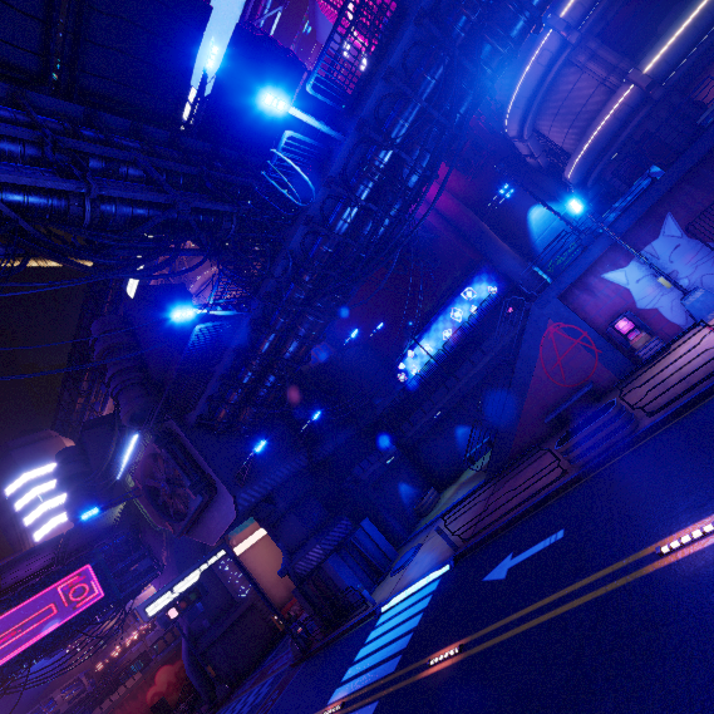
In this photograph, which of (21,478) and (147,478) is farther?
(21,478)

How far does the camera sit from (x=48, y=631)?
2714 centimetres

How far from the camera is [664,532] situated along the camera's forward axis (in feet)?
23.0

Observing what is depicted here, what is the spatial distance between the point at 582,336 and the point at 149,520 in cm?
3359

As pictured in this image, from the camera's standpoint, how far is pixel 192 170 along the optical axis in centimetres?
1466

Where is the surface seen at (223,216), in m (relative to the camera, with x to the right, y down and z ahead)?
(-4.75, -5.01, 14.56)

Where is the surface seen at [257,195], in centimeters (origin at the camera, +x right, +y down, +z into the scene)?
(-299, -488, 1231)

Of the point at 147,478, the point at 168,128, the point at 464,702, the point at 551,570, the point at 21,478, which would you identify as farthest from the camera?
the point at 21,478

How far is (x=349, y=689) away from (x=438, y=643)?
440cm

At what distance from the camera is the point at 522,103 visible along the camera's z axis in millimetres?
21607

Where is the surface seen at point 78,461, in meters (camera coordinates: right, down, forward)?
(-25.61, 9.62, 36.98)

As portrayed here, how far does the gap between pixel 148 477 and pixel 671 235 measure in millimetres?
25920

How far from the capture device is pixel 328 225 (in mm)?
15130

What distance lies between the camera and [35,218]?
982 centimetres

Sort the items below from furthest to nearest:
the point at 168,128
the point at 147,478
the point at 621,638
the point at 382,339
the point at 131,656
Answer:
1. the point at 131,656
2. the point at 382,339
3. the point at 147,478
4. the point at 168,128
5. the point at 621,638

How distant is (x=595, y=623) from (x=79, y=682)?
59.9 m

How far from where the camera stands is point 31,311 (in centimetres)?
7931

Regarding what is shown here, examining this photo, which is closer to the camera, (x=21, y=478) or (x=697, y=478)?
(x=697, y=478)

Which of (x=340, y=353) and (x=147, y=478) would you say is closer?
(x=147, y=478)

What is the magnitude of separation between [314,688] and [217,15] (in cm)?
4937

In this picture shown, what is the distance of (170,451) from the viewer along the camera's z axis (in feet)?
64.0

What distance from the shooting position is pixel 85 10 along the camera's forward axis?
1169 cm

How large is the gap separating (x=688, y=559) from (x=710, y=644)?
1.65 m
